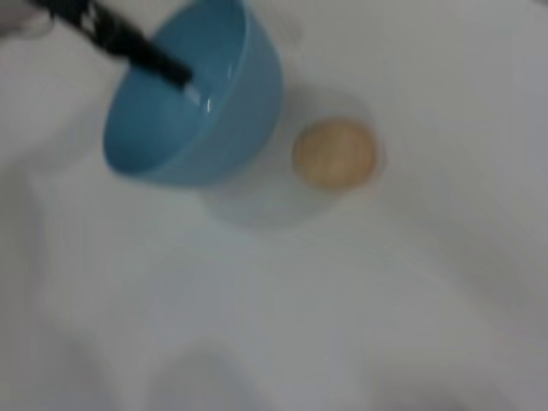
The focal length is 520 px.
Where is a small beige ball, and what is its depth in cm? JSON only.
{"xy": [336, 150], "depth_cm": 37.6}
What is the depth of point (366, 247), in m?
0.364
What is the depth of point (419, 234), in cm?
35.8
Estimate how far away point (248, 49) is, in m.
0.313
